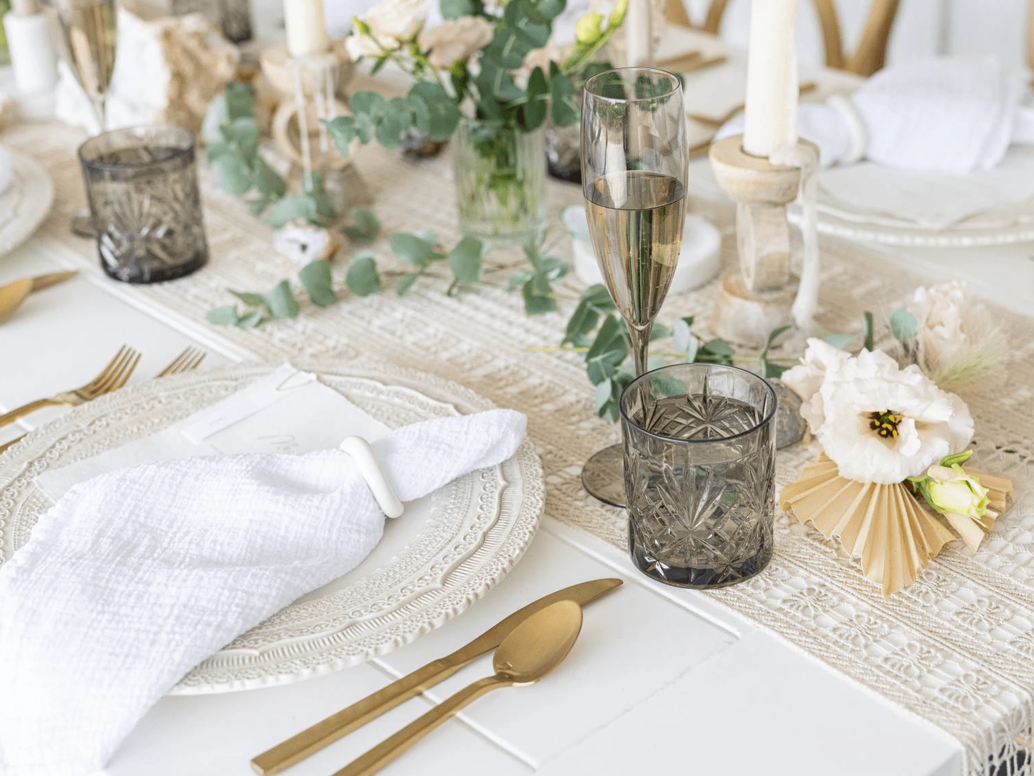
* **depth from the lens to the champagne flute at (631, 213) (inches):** 41
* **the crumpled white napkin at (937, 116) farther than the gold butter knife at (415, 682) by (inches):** 20
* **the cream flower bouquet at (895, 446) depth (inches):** 40
